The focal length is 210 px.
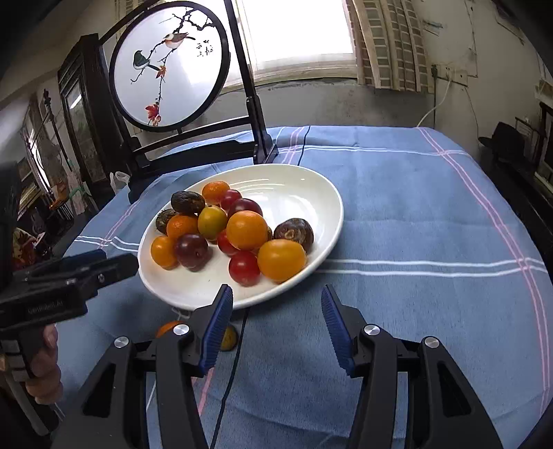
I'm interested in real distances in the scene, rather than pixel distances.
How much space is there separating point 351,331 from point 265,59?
1.159 meters

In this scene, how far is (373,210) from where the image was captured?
0.821ft

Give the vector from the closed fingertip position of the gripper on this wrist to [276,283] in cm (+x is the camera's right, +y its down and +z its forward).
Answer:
(-0.2, 0.7, 6.0)

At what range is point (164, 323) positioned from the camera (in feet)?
0.597

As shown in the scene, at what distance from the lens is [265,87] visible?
34.12 inches

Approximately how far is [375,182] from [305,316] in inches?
9.20

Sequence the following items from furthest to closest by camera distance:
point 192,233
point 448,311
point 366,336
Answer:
point 192,233
point 448,311
point 366,336

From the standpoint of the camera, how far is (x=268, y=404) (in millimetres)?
118

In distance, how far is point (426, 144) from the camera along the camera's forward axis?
1.221 ft

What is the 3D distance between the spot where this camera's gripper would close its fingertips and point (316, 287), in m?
0.068

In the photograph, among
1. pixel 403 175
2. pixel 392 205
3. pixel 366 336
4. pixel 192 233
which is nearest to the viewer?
pixel 366 336

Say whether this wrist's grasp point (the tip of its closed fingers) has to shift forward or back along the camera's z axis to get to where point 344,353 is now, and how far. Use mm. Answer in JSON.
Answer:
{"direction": "back", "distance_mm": 56}

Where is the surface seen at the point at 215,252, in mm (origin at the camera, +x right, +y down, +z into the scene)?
(-72, 20, 239)

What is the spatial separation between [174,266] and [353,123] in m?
1.010

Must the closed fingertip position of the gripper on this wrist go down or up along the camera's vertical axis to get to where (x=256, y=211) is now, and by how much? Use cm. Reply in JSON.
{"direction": "up", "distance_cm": 6.3}

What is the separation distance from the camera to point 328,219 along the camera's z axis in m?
0.223

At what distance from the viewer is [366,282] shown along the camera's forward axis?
0.179m

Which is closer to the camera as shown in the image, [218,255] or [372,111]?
[218,255]

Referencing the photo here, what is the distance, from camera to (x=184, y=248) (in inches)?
8.11

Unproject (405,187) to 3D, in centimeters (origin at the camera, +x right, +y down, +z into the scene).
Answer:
(19.1, -7.2, 27.2)

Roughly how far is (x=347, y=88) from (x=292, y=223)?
3.032ft

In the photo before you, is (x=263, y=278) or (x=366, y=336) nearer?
(x=366, y=336)

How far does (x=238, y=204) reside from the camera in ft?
0.776

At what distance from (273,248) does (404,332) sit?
0.130 m

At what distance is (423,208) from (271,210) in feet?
0.678

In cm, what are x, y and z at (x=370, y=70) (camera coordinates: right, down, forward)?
(37.6, -66.7, 60.9)

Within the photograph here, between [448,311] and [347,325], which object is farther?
[448,311]
